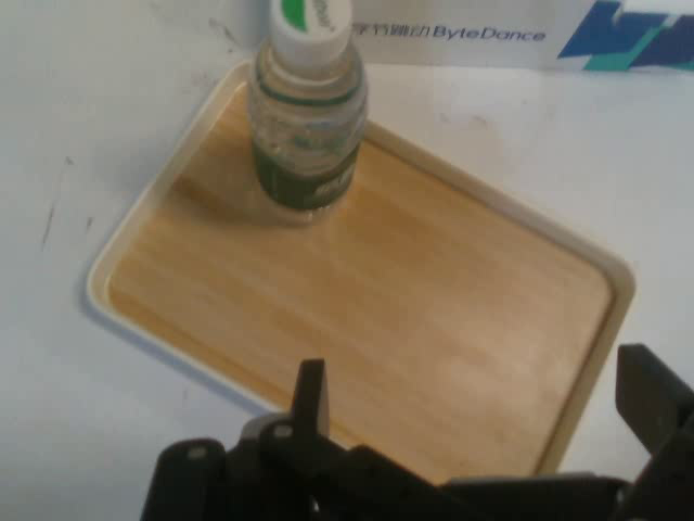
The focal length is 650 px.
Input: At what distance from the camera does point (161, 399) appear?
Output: Around 15.4 inches.
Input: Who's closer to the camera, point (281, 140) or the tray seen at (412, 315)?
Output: Point (281, 140).
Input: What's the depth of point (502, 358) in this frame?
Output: Around 16.2 inches.
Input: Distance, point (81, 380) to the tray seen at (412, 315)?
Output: Around 8.0 inches.
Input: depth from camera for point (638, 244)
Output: Around 17.3 inches.
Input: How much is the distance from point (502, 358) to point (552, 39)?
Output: Around 8.3 inches.
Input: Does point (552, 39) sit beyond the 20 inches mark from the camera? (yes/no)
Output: No.
